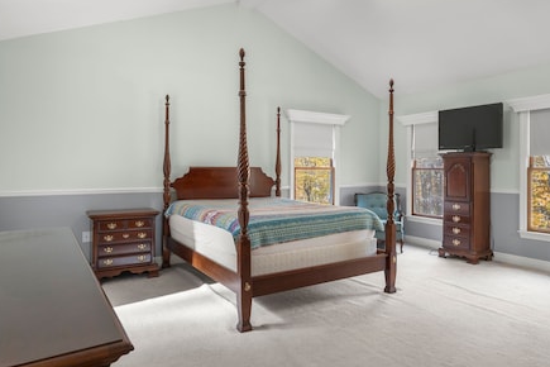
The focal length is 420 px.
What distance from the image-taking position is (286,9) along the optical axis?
5.63 meters

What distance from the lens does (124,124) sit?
5.15m

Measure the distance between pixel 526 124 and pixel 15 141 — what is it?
5717 mm

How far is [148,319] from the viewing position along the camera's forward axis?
143 inches

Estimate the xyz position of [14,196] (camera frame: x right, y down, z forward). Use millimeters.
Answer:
(-2679, 126, 4694)

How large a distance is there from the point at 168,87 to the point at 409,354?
409cm

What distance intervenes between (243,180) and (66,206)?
2589 millimetres

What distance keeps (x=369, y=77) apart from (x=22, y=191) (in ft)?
15.8

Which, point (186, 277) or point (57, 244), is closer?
point (57, 244)

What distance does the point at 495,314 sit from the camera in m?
3.47

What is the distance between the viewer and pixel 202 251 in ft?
13.8

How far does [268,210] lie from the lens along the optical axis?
14.0ft

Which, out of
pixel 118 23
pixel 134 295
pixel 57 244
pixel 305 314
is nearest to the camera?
pixel 57 244

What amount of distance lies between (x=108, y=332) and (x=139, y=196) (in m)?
4.50

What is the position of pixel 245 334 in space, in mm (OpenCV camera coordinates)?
(-204, 1112, 3236)

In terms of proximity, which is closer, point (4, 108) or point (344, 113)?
point (4, 108)

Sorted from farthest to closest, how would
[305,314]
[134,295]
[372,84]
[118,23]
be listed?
[372,84]
[118,23]
[134,295]
[305,314]

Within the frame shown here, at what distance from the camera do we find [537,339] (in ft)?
9.70

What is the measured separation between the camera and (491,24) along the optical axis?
4345 millimetres

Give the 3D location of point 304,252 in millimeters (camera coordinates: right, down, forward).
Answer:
(263, 596, 3726)

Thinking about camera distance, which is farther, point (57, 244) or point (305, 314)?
point (305, 314)

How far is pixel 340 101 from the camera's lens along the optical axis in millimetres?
6670

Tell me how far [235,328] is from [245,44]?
12.8 ft
